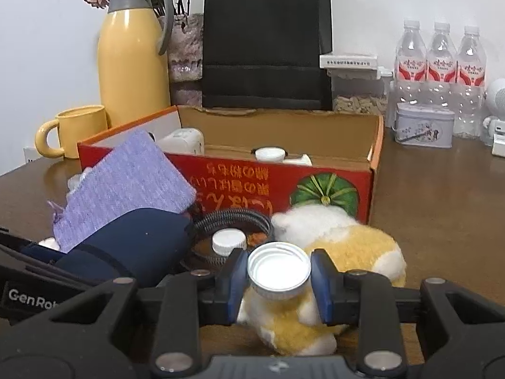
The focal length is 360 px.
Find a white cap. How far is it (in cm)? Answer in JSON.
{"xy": [224, 238], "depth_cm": 30.1}
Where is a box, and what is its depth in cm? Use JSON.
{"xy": [343, 145], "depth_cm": 50.6}
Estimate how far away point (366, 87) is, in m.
0.611
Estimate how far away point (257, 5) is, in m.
0.637
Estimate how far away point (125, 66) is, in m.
0.580
